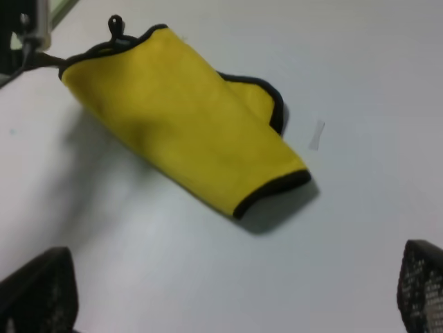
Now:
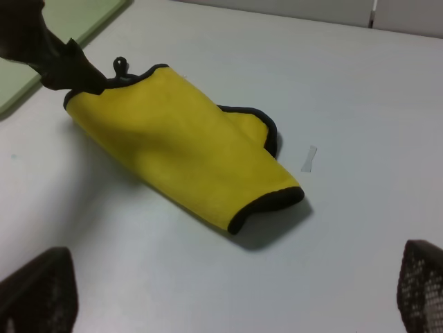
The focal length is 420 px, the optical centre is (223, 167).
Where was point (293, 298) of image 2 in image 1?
[298, 286]
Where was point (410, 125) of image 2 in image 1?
[425, 93]
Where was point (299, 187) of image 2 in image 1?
[306, 170]
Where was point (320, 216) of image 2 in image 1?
[326, 198]
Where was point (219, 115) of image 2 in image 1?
[221, 87]
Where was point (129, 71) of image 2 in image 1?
[125, 32]
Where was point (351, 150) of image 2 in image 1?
[361, 124]
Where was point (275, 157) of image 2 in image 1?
[280, 133]
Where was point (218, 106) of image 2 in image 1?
[220, 75]
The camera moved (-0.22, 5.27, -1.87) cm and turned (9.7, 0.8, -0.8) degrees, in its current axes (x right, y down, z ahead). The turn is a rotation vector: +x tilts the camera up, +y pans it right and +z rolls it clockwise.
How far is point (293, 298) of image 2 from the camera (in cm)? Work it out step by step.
Same point in image 1: (298, 286)
Lens distortion: small
Corrected for the turn = (298, 286) rotated by (-9.7, -0.8, 0.8) degrees = (294, 368)
Shift in y = 368 - 298 = 70 px
Pixels from centre = 368 - 167 = 201 px
Depth = (focal length * move down - pixels from centre * move ahead) / shift = (420 * 5.27 - 201 * (-1.87)) / 70 = (2213.4 - (-375.87)) / 70 = 2589.27 / 70 = 37.0 cm
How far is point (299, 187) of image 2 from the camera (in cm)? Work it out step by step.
Same point in image 1: (306, 170)
Lens distortion: small
Corrected for the turn = (306, 170) rotated by (-9.7, -0.8, 0.8) degrees = (301, 243)
Shift in y = 243 - 187 = 56 px
Pixels from centre = 243 - 167 = 76 px
Depth = (focal length * move down - pixels from centre * move ahead) / shift = (420 * 5.27 - 76 * (-1.87)) / 56 = (2213.4 - (-142.12)) / 56 = 2355.52 / 56 = 42.1 cm
